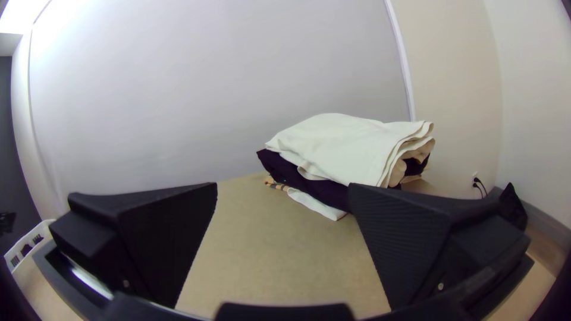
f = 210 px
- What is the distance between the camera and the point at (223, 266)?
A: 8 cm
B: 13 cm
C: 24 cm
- C
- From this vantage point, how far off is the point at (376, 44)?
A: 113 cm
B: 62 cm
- B
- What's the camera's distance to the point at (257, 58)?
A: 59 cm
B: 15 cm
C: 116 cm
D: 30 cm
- A
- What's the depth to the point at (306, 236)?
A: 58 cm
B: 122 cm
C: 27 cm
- C
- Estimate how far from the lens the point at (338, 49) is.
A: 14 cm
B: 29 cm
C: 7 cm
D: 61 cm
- D
